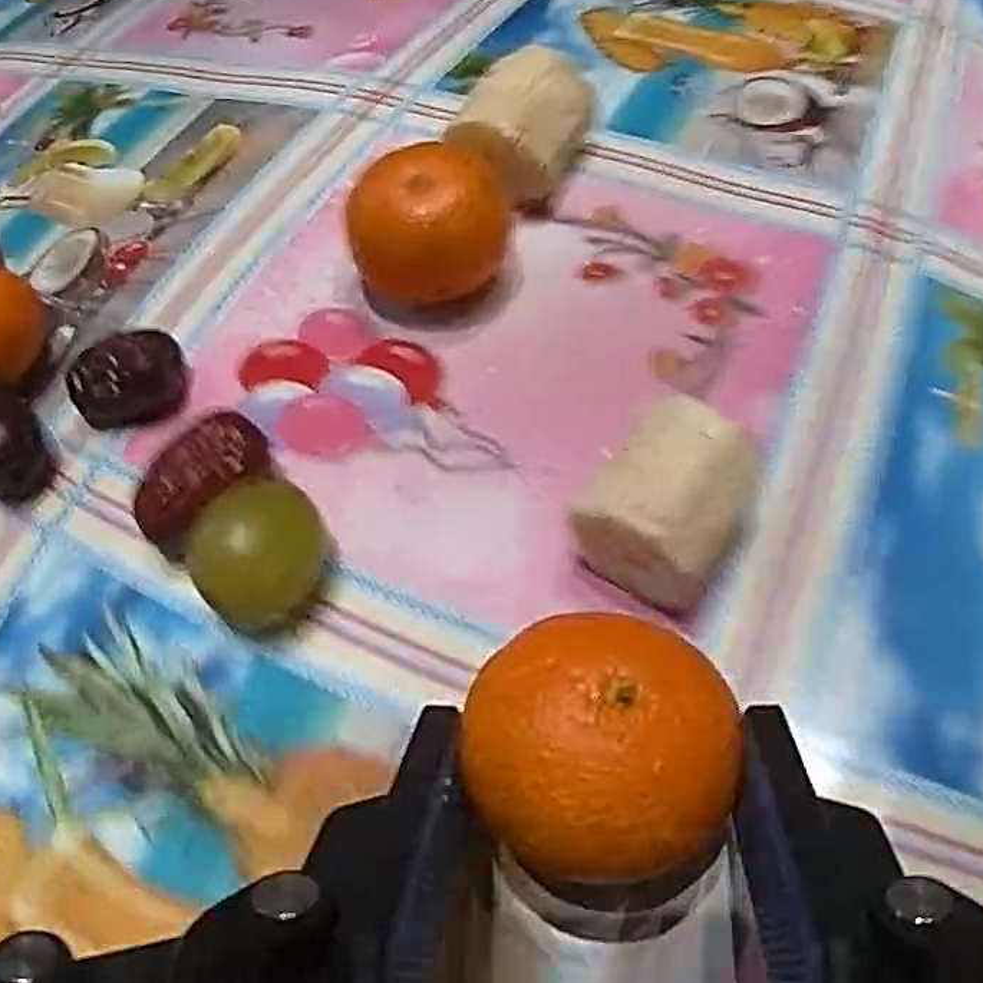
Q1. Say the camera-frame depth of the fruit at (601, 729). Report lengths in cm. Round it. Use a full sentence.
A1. From where the picture was taken, the fruit at (601, 729) is about 10 cm away.

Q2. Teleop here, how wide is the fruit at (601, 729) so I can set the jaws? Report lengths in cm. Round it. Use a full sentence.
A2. For the fruit at (601, 729), the width is 4 cm.

